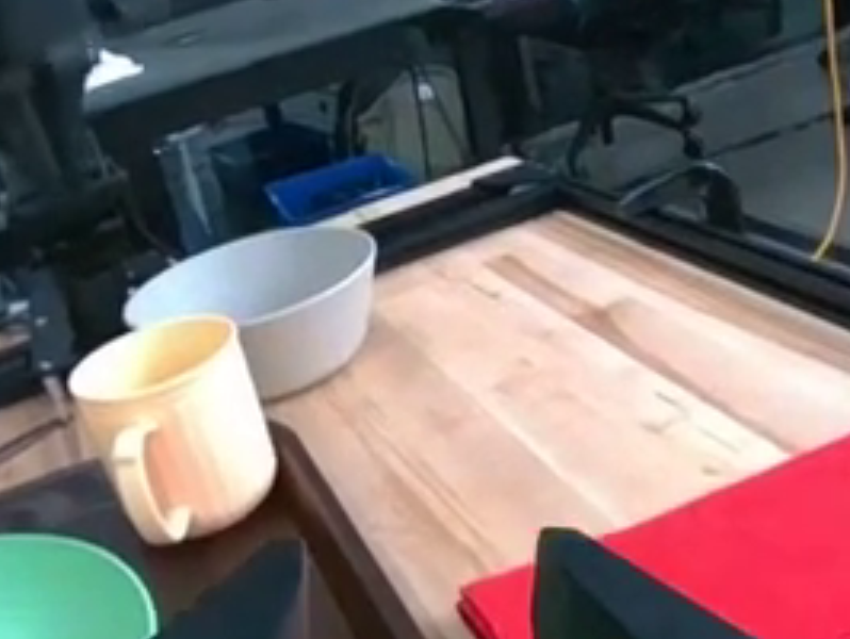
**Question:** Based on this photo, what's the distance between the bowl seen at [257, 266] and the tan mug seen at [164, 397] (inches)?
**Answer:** Roughly 11.1 inches.

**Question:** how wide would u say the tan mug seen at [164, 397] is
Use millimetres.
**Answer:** About 80 millimetres.

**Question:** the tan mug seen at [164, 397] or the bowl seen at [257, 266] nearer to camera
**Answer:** The tan mug.

